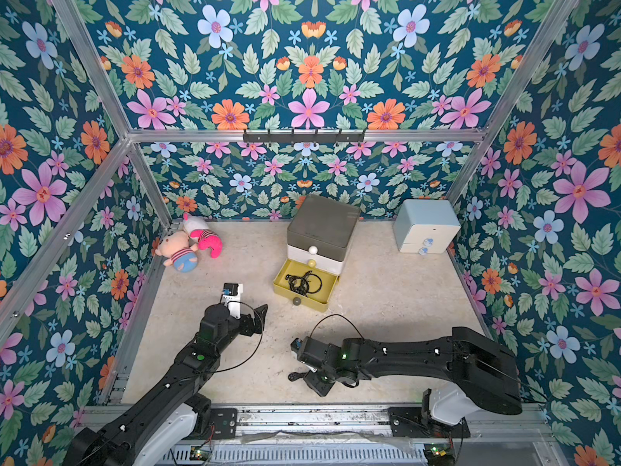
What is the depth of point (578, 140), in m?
0.670
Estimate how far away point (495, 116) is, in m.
0.895
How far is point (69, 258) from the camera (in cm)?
74.3
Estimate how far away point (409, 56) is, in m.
0.784
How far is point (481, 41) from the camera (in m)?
0.757
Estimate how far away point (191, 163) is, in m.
1.052
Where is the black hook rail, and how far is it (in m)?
(269, 138), 0.936 m
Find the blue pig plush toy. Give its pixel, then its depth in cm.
(174, 244), 105.3 cm
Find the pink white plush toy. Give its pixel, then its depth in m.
(198, 230), 1.067 m
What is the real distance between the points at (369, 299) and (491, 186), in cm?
55.8
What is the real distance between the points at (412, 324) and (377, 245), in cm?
34.3
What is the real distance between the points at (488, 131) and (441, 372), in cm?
84.2
